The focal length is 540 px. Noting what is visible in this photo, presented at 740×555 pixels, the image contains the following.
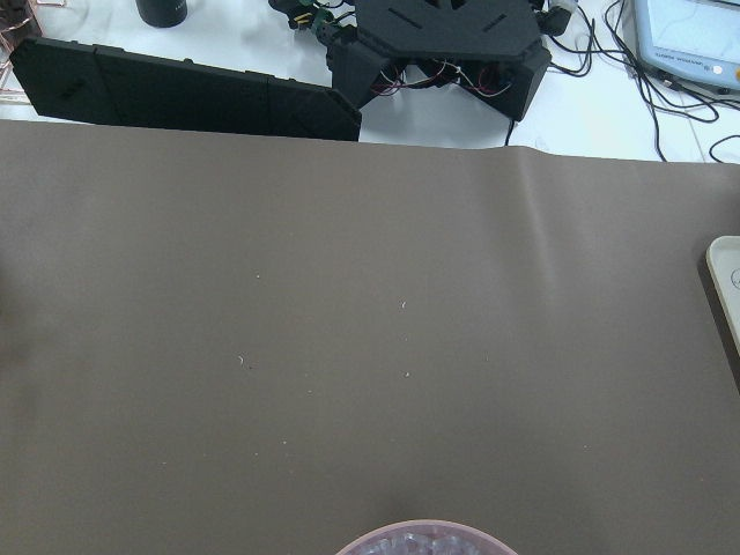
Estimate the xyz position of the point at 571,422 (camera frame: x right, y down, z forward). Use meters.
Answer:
(0.189, 0.134, 0.506)

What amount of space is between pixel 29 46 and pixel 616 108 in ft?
2.634

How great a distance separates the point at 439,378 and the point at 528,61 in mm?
440

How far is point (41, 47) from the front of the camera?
566 millimetres

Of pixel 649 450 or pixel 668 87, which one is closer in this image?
pixel 649 450

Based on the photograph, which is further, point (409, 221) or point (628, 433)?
point (409, 221)

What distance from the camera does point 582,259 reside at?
0.587m

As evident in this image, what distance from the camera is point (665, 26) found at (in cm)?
90.6

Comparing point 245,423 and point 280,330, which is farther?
point 280,330

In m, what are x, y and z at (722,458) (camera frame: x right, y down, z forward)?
(0.335, 0.170, 0.510)

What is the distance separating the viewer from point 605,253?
1.951 ft

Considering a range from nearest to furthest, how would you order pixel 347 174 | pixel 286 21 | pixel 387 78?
pixel 347 174, pixel 387 78, pixel 286 21

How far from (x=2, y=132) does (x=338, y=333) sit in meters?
0.414

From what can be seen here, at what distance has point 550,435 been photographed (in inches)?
19.63

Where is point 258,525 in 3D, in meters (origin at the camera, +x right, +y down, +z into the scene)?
(-0.091, 0.198, 0.435)

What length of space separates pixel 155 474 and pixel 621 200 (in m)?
0.567

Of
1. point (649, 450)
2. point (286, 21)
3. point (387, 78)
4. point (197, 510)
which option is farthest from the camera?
point (286, 21)

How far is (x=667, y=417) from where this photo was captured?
0.521 m

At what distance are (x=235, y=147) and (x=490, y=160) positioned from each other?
0.956 ft

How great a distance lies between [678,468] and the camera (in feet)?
1.641

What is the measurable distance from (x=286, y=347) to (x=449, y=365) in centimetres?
15.6

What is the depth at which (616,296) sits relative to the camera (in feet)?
1.878

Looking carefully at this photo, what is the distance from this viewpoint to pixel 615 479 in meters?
0.488
